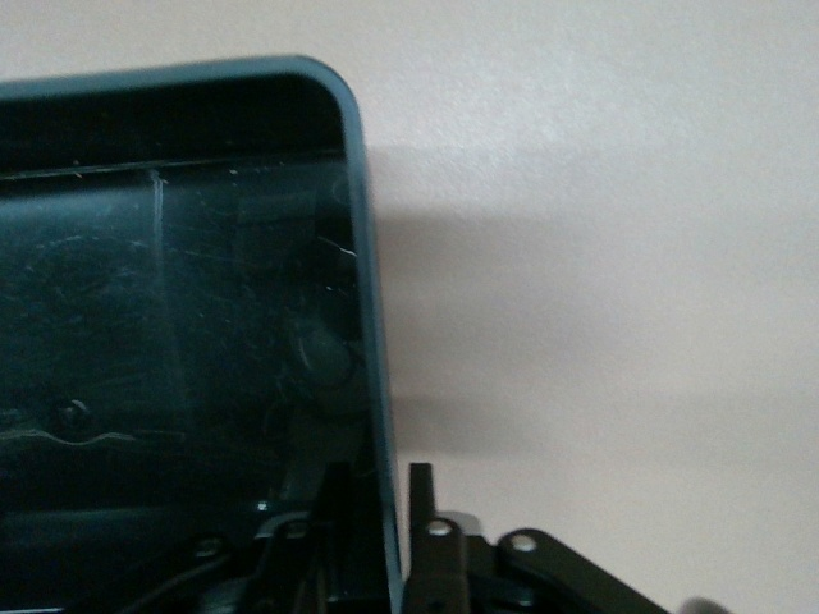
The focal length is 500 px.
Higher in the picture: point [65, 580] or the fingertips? The fingertips.
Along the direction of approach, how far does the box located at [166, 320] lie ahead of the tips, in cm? 4.3 centimetres.
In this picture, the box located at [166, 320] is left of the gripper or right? Left.
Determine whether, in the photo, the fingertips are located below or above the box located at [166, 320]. Below.
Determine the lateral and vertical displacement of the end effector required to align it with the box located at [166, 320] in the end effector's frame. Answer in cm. 8.9 centimetres to the left, 5.1 centimetres up.
